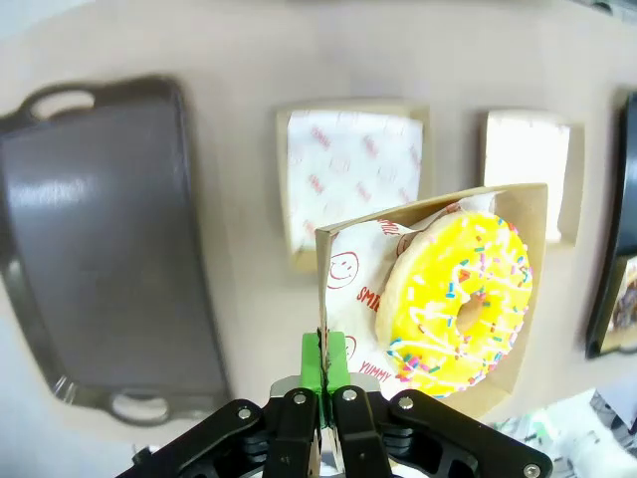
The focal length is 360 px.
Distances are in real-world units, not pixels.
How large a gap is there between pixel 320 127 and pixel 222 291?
0.620 feet

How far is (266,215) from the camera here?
1.105 ft

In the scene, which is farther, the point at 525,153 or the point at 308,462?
the point at 525,153

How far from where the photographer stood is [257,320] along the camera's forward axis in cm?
37.3

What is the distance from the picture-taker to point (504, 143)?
12.62 inches

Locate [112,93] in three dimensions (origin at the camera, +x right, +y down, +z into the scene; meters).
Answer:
(-0.192, -0.141, 0.278)

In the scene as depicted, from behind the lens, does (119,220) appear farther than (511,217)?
Yes

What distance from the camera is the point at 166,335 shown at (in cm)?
37.2

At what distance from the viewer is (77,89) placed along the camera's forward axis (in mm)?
274

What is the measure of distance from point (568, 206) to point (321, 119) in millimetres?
298

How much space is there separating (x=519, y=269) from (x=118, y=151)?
34.3 centimetres

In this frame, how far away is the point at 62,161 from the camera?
0.997ft

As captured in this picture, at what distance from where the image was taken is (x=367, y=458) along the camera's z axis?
0.241 feet

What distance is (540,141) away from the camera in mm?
322

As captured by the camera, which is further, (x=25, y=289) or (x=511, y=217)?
(x=25, y=289)

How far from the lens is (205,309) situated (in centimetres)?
36.3

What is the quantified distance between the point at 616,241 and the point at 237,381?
506mm

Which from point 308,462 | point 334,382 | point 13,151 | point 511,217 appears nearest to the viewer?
point 308,462

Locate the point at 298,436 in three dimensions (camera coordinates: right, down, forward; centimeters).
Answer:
(-0.5, 5.1, 8.7)

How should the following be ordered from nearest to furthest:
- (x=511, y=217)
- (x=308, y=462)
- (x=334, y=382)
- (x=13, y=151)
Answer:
(x=308, y=462) → (x=334, y=382) → (x=511, y=217) → (x=13, y=151)

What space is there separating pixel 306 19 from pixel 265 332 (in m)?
0.32

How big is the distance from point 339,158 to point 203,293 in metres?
0.19

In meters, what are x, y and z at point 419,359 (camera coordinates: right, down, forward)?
(0.047, 0.054, 0.157)
